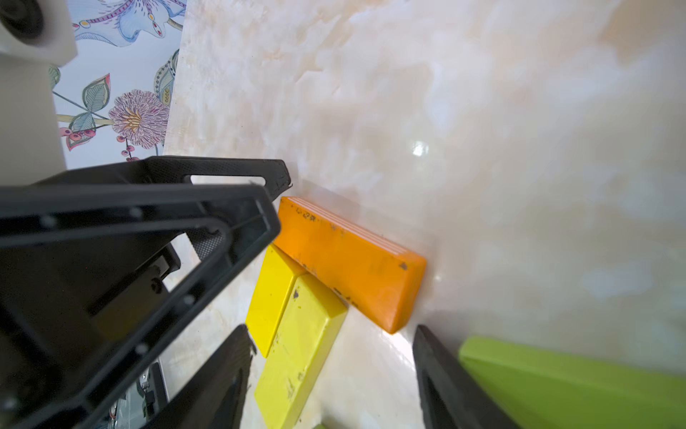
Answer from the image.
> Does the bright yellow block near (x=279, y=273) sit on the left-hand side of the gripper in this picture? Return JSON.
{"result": true}
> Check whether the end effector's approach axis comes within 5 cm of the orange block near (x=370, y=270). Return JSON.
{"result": true}
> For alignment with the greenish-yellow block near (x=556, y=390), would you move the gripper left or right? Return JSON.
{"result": "right"}
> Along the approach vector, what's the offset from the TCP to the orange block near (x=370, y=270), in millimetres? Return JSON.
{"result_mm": 14}
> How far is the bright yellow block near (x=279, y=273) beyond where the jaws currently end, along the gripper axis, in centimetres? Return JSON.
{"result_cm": 4.5}
